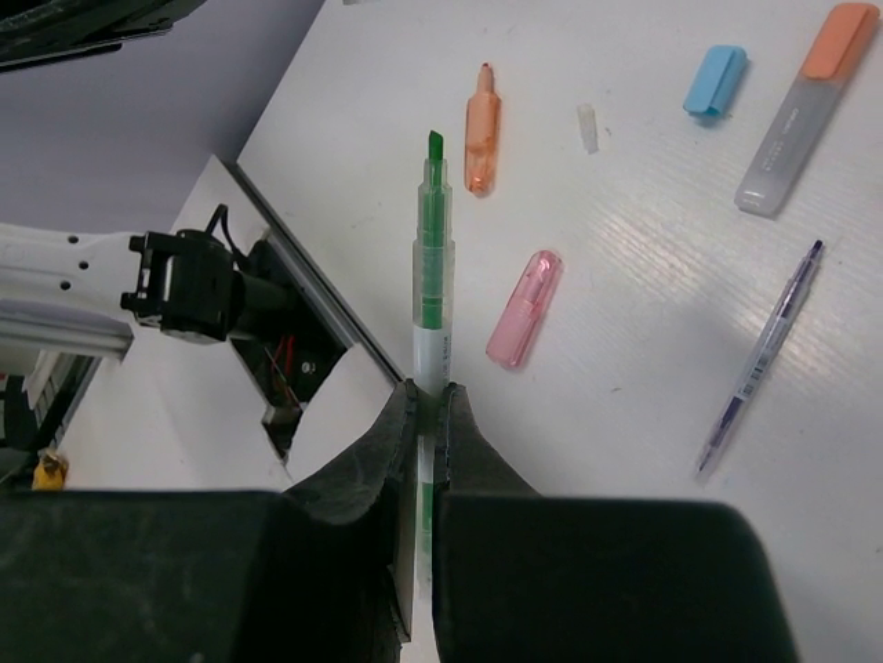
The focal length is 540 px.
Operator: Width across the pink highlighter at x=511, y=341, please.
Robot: 2.5cm.
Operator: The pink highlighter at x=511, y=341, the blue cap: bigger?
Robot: The pink highlighter.
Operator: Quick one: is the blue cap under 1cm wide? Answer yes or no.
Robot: No.
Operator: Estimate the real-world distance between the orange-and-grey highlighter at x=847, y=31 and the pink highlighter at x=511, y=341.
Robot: 25.4cm.
